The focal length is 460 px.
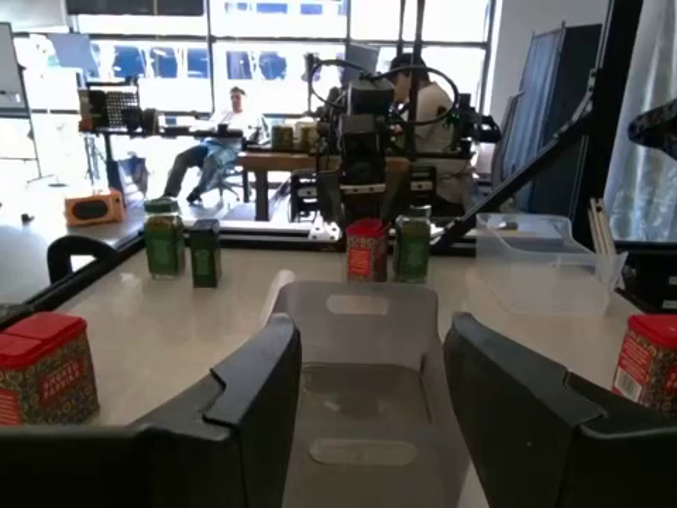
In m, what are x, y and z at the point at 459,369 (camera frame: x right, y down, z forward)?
(0.025, 0.024, 0.094)

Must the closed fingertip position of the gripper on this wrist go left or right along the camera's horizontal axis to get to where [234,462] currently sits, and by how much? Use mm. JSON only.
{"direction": "left", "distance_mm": 21}

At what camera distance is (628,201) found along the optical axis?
89.67 inches

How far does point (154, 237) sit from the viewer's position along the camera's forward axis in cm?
60.1

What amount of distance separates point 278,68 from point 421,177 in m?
3.123

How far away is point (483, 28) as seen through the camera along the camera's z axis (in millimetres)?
3263

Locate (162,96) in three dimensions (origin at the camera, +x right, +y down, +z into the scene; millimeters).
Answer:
(-1326, -1186, 3408)

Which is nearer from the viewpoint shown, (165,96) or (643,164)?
(643,164)

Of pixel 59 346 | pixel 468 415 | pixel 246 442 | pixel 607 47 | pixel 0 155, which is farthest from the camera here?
pixel 0 155

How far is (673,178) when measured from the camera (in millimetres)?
2195

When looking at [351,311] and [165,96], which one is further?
[165,96]

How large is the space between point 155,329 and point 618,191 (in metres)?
2.431

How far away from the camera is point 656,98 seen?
1936 millimetres

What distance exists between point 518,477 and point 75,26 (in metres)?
4.098

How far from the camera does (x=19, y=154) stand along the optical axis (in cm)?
338.4

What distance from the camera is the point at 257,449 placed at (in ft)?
0.217

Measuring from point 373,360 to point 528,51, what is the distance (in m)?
3.363

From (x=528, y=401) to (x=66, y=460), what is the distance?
0.198 ft

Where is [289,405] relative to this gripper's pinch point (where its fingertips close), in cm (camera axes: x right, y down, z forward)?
(-1.7, 0.9, -2.2)

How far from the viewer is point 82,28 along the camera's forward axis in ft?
10.713

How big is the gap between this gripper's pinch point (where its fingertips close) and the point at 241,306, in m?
0.424

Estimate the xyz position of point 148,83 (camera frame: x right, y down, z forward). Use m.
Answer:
(-1.424, -1.274, 3.383)

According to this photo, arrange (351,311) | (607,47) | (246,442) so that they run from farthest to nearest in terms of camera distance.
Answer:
1. (607,47)
2. (351,311)
3. (246,442)

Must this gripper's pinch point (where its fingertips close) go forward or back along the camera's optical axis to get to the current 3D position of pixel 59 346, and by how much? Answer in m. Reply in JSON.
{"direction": "forward", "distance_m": 0.208}

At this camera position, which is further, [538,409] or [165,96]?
[165,96]

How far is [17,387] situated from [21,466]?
0.329 metres

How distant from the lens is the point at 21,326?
1.074 feet
